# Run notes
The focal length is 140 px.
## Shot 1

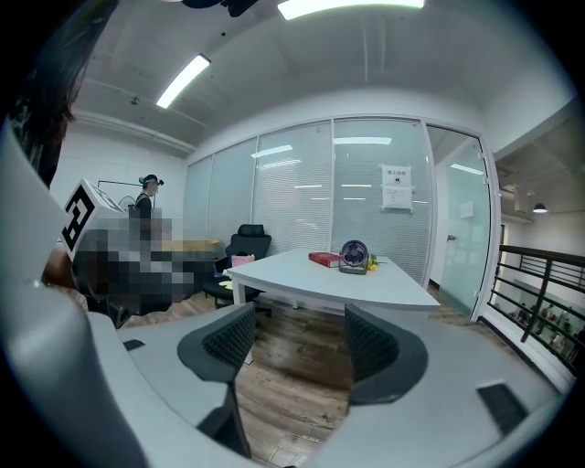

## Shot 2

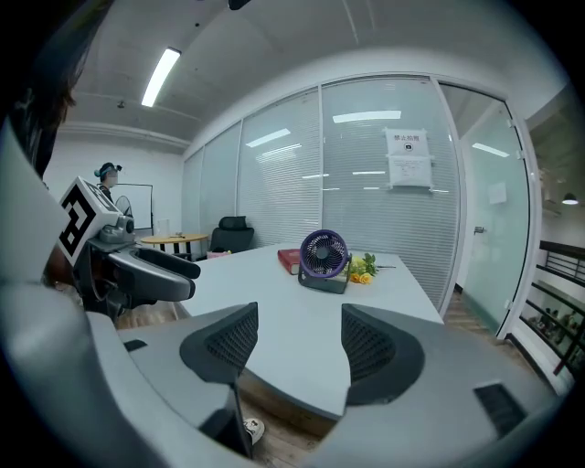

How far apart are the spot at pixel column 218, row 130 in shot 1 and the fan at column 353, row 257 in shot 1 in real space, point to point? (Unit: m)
3.39m
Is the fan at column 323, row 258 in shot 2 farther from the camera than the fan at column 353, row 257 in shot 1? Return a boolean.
false
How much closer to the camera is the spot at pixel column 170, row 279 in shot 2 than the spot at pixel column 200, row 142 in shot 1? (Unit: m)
2.43m
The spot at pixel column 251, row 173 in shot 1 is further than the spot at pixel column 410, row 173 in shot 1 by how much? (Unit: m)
0.77m
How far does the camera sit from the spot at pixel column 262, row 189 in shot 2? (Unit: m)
1.45m
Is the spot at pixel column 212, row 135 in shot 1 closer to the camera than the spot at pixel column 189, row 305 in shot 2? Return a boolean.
false
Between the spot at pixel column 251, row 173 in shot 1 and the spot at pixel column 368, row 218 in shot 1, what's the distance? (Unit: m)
1.71m
